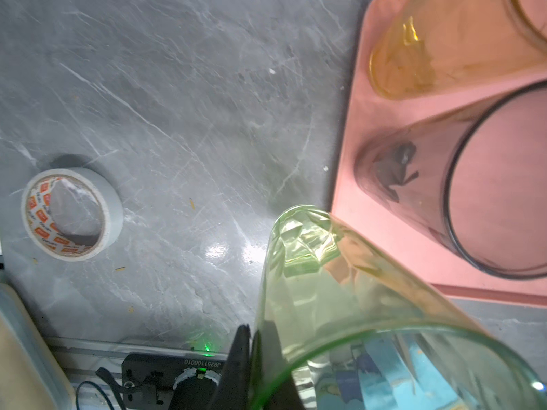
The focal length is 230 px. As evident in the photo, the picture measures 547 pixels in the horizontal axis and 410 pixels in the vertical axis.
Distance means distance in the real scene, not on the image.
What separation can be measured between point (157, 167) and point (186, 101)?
7.0 cm

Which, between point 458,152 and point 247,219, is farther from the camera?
point 247,219

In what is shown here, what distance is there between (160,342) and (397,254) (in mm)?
300

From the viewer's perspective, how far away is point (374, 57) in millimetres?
219

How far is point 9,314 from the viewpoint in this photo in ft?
0.76

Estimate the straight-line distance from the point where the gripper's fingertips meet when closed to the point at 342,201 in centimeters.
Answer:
18.2

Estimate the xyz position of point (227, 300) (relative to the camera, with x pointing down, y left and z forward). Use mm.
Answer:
(107, 56, 271)

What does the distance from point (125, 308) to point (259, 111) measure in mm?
267

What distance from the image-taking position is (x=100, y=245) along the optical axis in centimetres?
22.6

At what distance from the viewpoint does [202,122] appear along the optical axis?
0.758 feet

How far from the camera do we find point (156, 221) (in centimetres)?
24.8

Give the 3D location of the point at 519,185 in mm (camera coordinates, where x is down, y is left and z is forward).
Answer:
(-11, -147, 148)

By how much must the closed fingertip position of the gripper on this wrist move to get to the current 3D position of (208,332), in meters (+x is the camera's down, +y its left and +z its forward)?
(0.096, 0.073, 0.185)

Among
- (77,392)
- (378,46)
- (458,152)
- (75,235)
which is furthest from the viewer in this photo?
(77,392)

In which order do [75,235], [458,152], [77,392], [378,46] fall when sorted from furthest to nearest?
[77,392] → [75,235] → [378,46] → [458,152]

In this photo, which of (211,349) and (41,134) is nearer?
(41,134)

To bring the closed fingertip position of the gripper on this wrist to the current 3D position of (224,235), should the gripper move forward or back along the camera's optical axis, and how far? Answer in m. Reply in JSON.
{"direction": "forward", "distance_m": 0.162}

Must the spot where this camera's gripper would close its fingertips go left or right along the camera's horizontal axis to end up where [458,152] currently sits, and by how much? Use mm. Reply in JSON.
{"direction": "right", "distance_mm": 86}

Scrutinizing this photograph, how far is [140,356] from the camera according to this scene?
27.8 centimetres

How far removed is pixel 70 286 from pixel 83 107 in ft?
0.64

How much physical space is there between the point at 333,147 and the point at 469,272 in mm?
205

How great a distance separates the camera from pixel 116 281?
0.26 m

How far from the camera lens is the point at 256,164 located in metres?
0.24

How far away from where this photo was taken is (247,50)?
0.22 metres

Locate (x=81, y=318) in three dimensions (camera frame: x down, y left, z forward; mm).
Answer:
(131, 238, 267)

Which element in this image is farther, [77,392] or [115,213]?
[77,392]

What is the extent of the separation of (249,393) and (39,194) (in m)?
0.29
